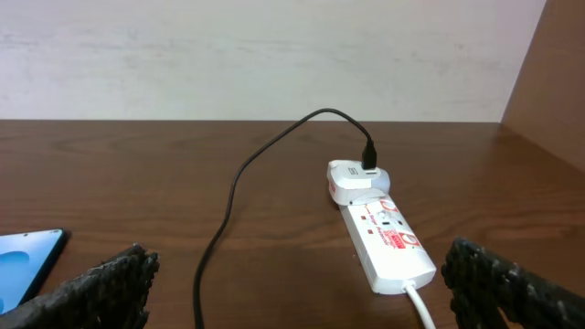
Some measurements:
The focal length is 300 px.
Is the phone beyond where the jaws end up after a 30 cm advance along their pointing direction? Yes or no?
no
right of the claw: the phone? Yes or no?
no
